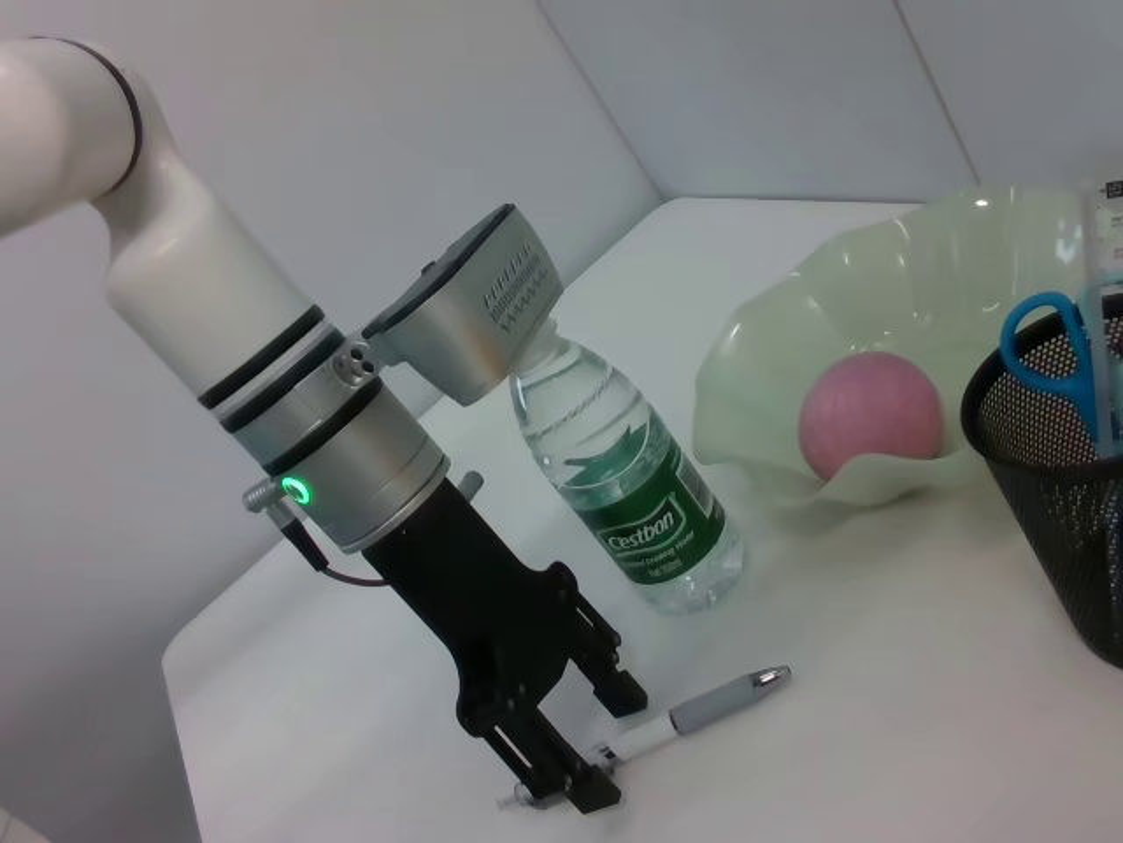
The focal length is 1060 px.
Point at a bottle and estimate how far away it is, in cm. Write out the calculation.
Location: (599, 439)
Endpoints: (573, 508), (667, 432)
Size in pixels = √((667 - 573)² + (508 - 432)²) = 121 px
Real size ≈ 5.6 cm
Distance = focal length · real size / size in pixels = 1060 · 5.6 / 121 = 49.1 cm
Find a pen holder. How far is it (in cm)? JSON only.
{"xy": [1062, 492], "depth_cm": 32.2}
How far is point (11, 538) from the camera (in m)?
0.823
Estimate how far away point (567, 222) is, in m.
0.968
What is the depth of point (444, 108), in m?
0.897
